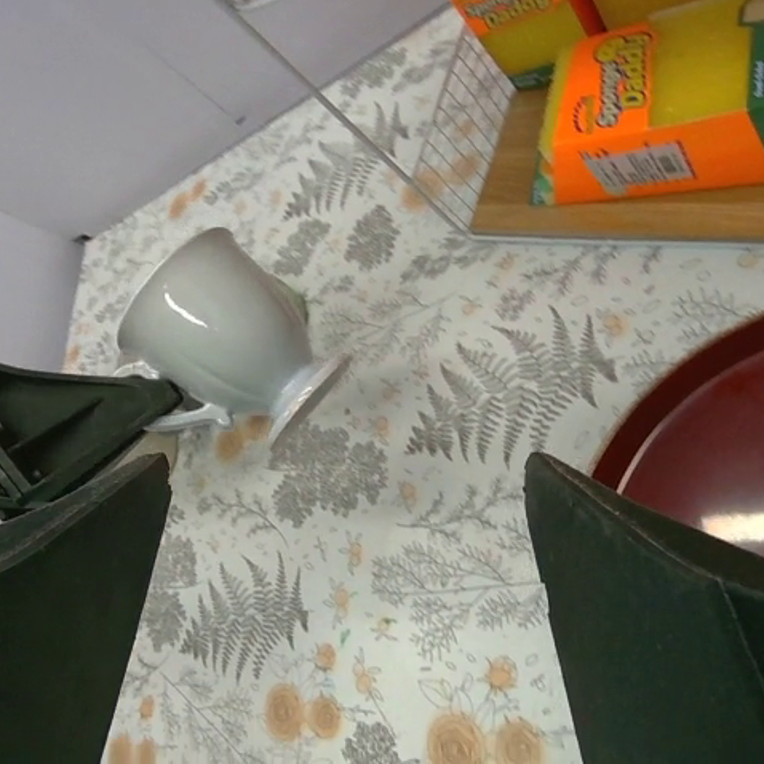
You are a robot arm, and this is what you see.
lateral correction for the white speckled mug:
left
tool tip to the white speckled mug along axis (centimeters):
13.1
